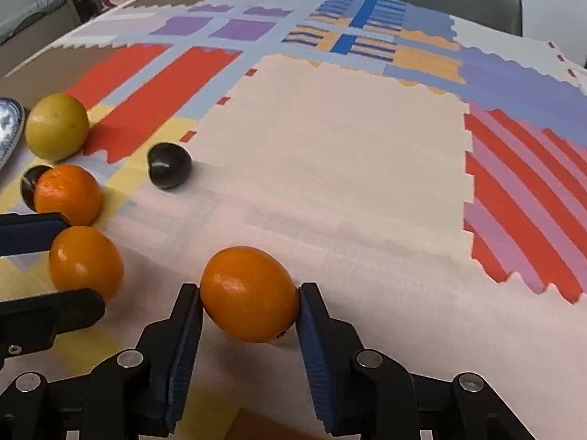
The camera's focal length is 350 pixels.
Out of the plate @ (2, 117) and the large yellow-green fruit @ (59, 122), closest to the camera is the large yellow-green fruit.
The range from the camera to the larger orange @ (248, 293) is 102 millimeters.
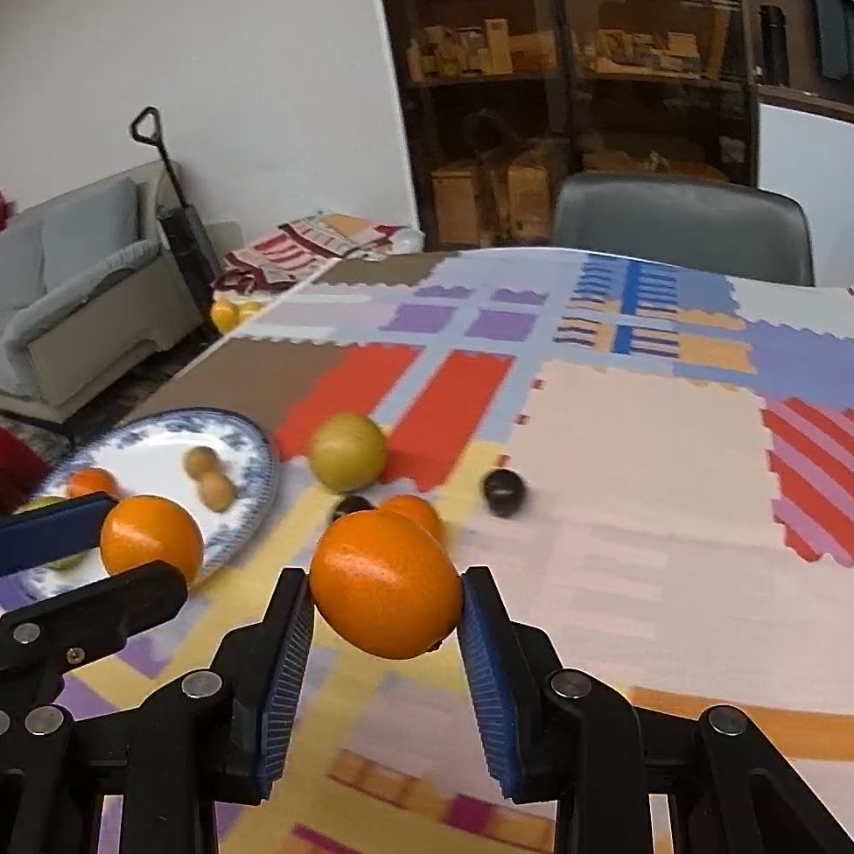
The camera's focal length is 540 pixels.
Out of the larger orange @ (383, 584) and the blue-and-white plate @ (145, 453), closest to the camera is the larger orange.
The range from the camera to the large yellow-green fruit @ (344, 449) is 325 millimeters.
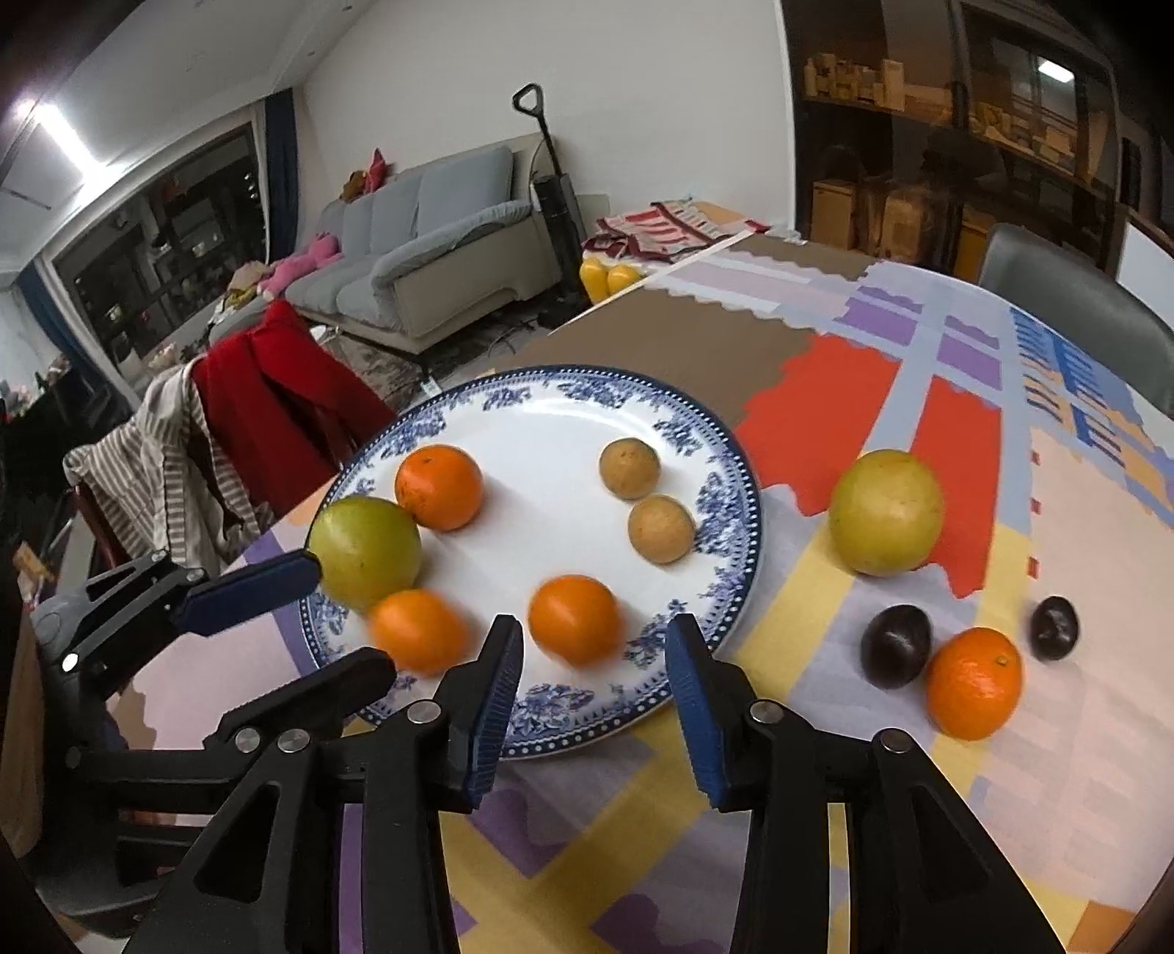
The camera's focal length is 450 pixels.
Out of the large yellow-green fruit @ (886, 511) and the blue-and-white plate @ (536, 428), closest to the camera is the large yellow-green fruit.
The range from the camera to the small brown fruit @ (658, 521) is 166 millimeters.
